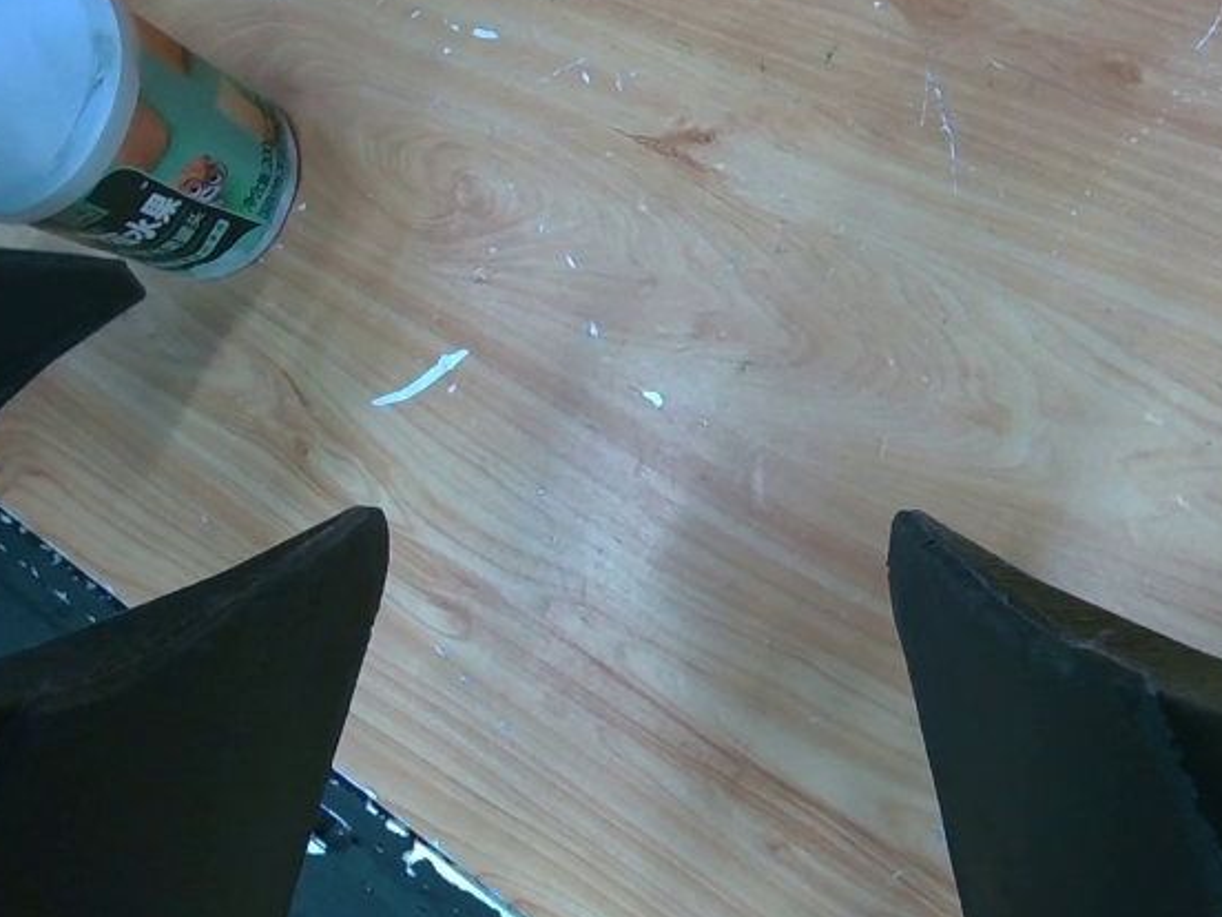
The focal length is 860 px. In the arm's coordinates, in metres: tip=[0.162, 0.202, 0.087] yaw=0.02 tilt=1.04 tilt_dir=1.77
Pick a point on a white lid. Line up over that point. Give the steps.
White lid: at (49, 78)
Going straight down, the gripper lands at: (728, 540)
Offset right in the picture ≈ -0.156 m
Offset up in the picture ≈ 0.112 m
Picture right, in the arm's axes = (cos(yaw), sin(yaw)) = (cos(0.02), sin(0.02)) = (1.000, 0.020)
Picture up, in the arm's axes = (-sin(yaw), cos(yaw)) = (-0.020, 1.000)
Move = offset right × picture right + offset up × picture up = -0.156 × (1.000, 0.020) + 0.112 × (-0.020, 1.000) = (-0.158, 0.109) m
Target = tip + move = (0.162, 0.202) + (-0.158, 0.109) = (0.004, 0.311) m
Length of the move = √((-0.158)² + 0.109²) = 0.192 m
Lined up to begin with (within 0.02 m)? 0.192 ≥ 0.02, so no
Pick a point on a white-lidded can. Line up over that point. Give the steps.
White-lidded can: at (114, 140)
Going straight down, the gripper lands at: (728, 540)
Offset right in the picture ≈ -0.143 m
Offset up in the picture ≈ 0.098 m
Picture right, in the arm's axes = (cos(yaw), sin(yaw)) = (cos(0.02), sin(0.02)) = (1.000, 0.020)
Picture up, in the arm's axes = (-sin(yaw), cos(yaw)) = (-0.020, 1.000)
Move = offset right × picture right + offset up × picture up = -0.143 × (1.000, 0.020) + 0.098 × (-0.020, 1.000) = (-0.145, 0.095) m
Target = tip + move = (0.162, 0.202) + (-0.145, 0.095) = (0.017, 0.297) m
Length of the move = √((-0.145)² + 0.095²) = 0.173 m
Lined up to begin with (within 0.02 m)? 0.173 ≥ 0.02, so no
